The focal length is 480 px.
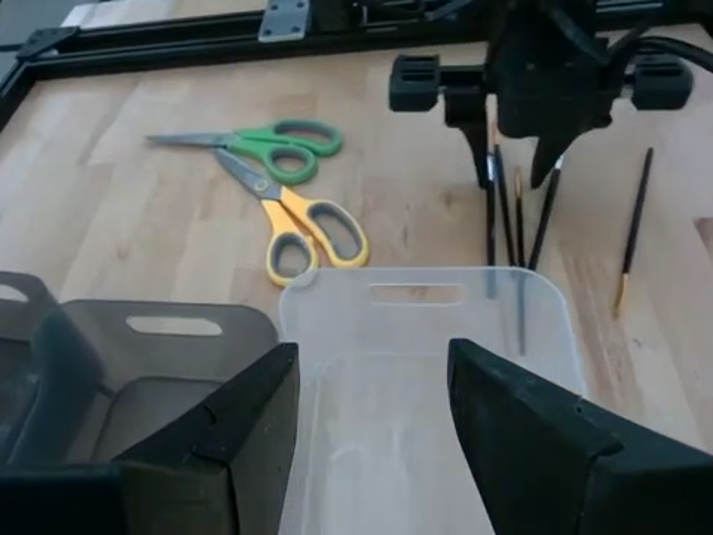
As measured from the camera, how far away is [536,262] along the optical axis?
1.117ft

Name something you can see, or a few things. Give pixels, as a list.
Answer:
- clear bin (432, 321)

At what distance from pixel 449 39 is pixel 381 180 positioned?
0.205m

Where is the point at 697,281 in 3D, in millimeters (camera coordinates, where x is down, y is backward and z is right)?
(9, -321, 219)

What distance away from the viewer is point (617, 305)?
1.035 ft

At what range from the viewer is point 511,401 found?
7.8cm

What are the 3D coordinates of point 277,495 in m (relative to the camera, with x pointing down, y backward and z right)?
(0.039, -0.082, -0.014)

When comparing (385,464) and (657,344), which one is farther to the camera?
(657,344)

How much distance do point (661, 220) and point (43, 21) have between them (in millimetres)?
3211

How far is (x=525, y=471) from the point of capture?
0.074m

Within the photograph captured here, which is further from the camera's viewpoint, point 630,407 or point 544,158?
point 544,158

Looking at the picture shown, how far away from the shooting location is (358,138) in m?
0.433

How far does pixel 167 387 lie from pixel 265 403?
0.864ft

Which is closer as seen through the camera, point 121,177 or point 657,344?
point 657,344

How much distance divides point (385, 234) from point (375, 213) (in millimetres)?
23

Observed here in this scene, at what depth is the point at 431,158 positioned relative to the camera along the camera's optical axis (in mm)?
409

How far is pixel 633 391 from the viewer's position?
0.283m

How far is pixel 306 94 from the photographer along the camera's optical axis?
1.568 feet
